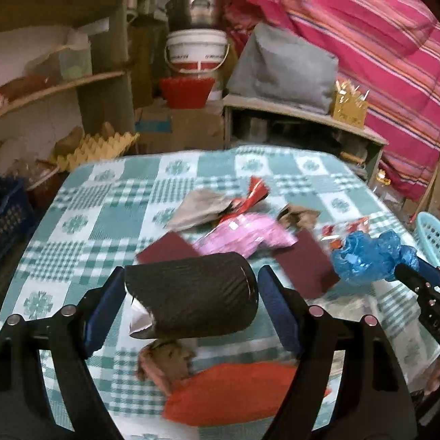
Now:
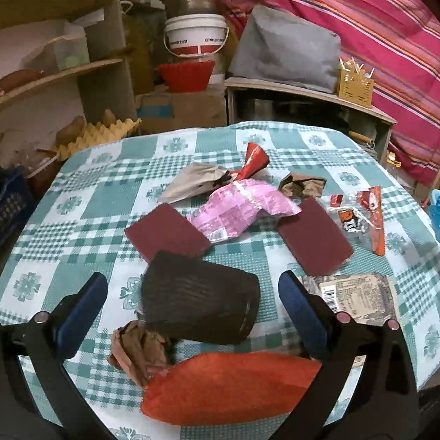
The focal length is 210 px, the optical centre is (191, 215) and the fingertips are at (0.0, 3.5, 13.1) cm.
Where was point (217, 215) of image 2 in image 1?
[222, 245]
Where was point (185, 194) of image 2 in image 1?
[192, 222]
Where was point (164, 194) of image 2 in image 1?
[171, 222]
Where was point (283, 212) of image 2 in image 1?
[281, 243]
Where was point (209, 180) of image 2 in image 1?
[215, 211]
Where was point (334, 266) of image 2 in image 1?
[324, 289]
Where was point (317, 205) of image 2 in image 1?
[310, 235]
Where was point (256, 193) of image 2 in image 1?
[258, 226]
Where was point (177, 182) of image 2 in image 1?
[184, 209]
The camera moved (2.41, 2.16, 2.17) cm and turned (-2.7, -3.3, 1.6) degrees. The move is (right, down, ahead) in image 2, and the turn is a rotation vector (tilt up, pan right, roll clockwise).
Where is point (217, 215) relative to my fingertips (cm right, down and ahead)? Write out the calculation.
In image 1: (222, 245)
Lens distortion: small
Without the rotation = (222, 245) rotated by (2.7, 3.3, -1.6) degrees = (235, 234)
Disparity in y = 234 - 215 = 19 px
Pixels from centre = 234 - 215 = 19 px
Depth = (focal length * move down - pixels from centre * move ahead) / disparity = (210 * 2.16 - 19 * 2.17) / 19 = (453.6 - 41.23) / 19 = 412.37 / 19 = 21.7 cm
Right of the camera = (x - centre x) * depth / focal length = (217 - 191) * 21.7 / 210 = 2.7 cm
Down from the camera = (y - centre y) * depth / focal length = (215 - 215) * 21.7 / 210 = 0.0 cm
From the fingertips = (right, down, depth) - fingertips = (2.7, 0.0, 21.7) - (0.0, 3.5, 13.1) = (2.7, -3.5, 8.6) cm
If I closed now, would that point be between the fingertips? no
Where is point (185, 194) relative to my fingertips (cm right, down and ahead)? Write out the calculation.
In image 1: (192, 222)
Lens distortion: small
Without the rotation = (192, 222) rotated by (2.7, 3.3, -1.6) degrees = (204, 212)
Disparity in x = 204 - 185 = 19 px
Pixels from centre = 204 - 191 = 13 px
Depth = (focal length * move right - pixels from centre * move ahead) / disparity = (210 * 2.41 - 13 * 2.17) / 19 = (506.1 - 28.21) / 19 = 477.89 / 19 = 25.2 cm
Right of the camera = (x - centre x) * depth / focal length = (185 - 191) * 25.2 / 210 = -0.7 cm
Down from the camera = (y - centre y) * depth / focal length = (194 - 215) * 25.2 / 210 = -2.5 cm
From the fingertips = (right, down, depth) - fingertips = (-0.7, -2.5, 25.2) - (0.0, 3.5, 13.1) = (-0.7, -6.0, 12.1) cm
If I closed now, would that point be between the fingertips? no
